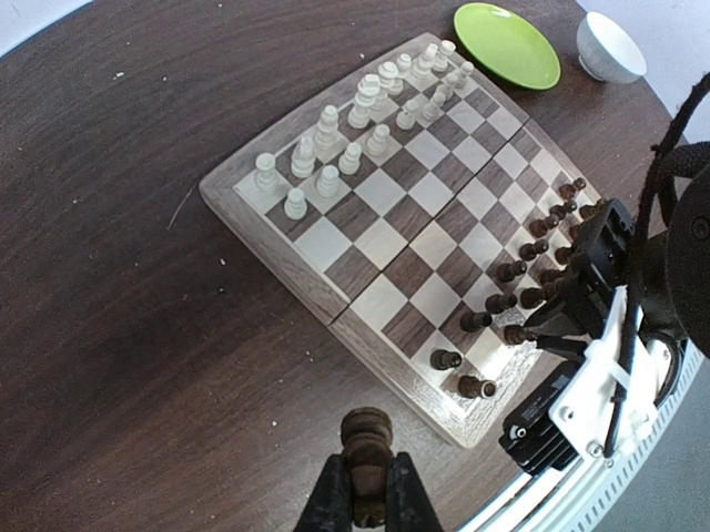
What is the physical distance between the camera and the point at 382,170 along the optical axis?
0.285 metres

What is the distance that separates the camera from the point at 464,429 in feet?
0.836

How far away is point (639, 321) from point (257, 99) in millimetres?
333

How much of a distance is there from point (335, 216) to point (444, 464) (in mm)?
212

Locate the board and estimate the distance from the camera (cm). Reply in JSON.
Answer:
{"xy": [433, 237], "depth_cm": 28.1}

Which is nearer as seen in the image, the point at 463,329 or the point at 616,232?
the point at 616,232

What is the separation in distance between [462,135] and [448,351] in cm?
18.9

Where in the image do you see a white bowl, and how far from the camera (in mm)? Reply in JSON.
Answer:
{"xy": [610, 47], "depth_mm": 386}

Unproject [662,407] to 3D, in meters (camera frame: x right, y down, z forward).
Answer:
(0.351, 0.154, 0.327)

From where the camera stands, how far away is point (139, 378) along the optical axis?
9.34 inches

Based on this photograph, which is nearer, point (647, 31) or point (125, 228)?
point (125, 228)

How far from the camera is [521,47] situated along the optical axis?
1.292 ft

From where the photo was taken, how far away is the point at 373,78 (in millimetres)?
241

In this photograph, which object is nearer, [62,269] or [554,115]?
[62,269]

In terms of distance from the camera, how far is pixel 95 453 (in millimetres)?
215

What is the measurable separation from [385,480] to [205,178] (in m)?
0.246

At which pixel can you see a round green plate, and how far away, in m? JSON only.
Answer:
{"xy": [507, 45], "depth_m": 0.388}

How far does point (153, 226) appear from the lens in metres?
0.263

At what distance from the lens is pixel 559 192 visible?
0.322 m

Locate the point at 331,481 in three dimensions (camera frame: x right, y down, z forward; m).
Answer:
(-0.008, 0.047, 0.076)
